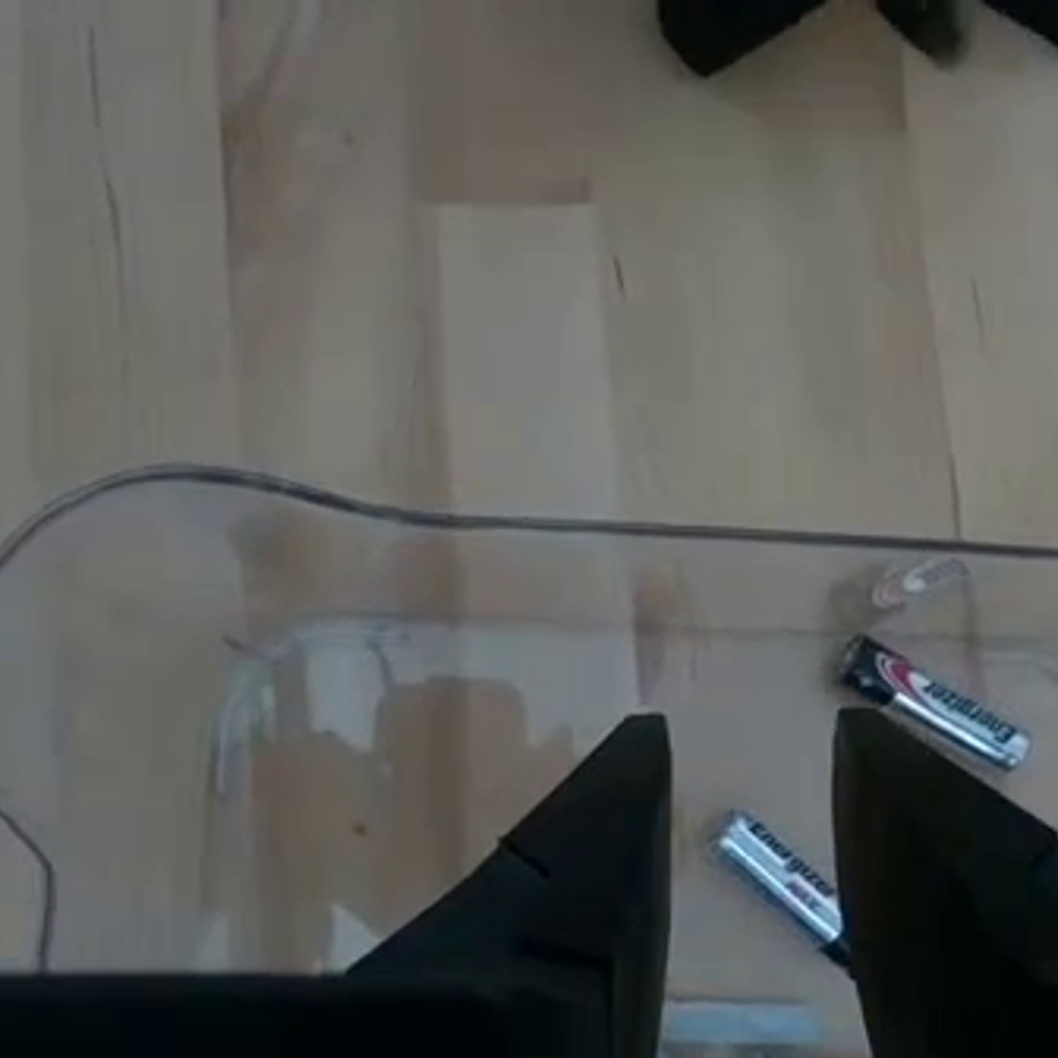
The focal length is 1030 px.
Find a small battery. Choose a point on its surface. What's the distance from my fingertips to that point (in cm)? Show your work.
Where the fingertips would meet: at (734, 748), depth ≈ 10.9 cm
Small battery: at (880, 672), depth ≈ 24.8 cm
Forward = object depth − fingertip depth = 24.8 − 10.9 = 13.9 cm
Right of the fingertips ≈ 4.9 cm
Down from the fingertips ≈ 0.5 cm
Total distance = √(forward² + right² + down²) = √(13.9² + 4.9² + 0.5²) = 14.7 cm
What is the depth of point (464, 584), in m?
0.246
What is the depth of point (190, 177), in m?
0.249
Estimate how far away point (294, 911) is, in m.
0.228
